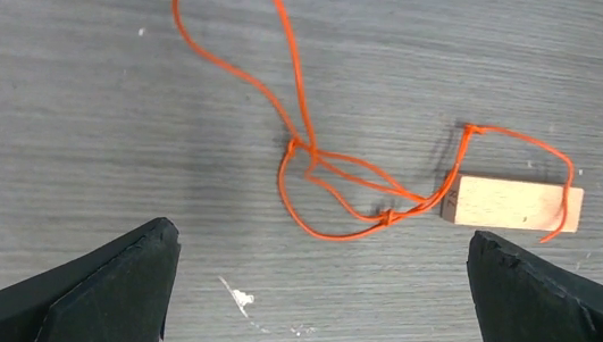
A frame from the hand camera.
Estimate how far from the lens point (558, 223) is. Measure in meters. Roughly 0.250 meters from the viewpoint.
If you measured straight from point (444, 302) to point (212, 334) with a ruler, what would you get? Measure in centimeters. Approximately 12.1 centimeters.
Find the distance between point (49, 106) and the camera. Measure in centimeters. Somewhere near 20.9 centimeters.
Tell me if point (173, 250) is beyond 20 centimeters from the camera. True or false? False.
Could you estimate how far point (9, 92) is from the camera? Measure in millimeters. I'd say 206 millimeters.
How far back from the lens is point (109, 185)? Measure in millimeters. 217 millimeters.
